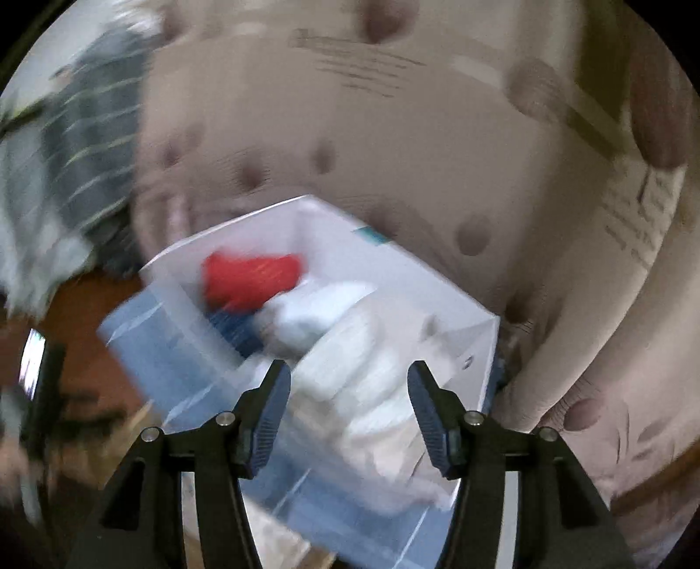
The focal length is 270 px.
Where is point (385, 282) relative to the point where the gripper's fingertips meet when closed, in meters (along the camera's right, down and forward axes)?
(0.047, -0.054, 0.215)

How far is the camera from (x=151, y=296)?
27.3cm

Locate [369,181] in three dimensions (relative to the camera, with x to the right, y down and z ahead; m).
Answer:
(0.037, -0.197, 0.434)

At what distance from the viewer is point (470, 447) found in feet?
0.203

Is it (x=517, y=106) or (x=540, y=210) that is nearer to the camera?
(x=517, y=106)

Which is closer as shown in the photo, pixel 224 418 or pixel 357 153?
pixel 224 418

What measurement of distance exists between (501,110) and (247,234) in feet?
1.166

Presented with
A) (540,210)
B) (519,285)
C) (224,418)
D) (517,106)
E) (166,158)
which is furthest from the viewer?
(166,158)

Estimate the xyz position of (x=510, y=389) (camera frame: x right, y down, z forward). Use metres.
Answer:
(0.250, 0.143, 0.344)

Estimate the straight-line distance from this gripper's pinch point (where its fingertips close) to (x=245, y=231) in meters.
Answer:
0.200

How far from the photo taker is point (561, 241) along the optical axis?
29.9 cm

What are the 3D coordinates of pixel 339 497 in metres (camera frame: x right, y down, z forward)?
(-0.007, 0.175, 0.188)

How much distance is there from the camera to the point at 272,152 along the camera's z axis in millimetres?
461

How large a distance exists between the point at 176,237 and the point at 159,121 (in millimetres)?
317

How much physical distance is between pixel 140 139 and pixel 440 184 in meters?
0.728

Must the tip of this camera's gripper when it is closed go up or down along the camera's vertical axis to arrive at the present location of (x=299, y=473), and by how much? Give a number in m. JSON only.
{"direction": "down", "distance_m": 0.117}

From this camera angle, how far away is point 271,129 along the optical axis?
427mm

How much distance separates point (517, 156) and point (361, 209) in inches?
11.34

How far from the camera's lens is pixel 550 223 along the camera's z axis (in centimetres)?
29.5

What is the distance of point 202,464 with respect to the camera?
52mm

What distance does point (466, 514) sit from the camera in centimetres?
4.0

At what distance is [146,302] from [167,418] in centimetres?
15.4

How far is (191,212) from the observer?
55.0 centimetres

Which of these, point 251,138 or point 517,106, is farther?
point 251,138

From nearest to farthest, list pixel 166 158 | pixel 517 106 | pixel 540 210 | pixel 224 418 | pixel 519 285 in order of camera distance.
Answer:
pixel 224 418
pixel 517 106
pixel 540 210
pixel 519 285
pixel 166 158

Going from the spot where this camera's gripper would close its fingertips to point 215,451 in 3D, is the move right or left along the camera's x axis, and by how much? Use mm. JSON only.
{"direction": "left", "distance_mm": 37}

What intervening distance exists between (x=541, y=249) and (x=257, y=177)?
1.745 feet
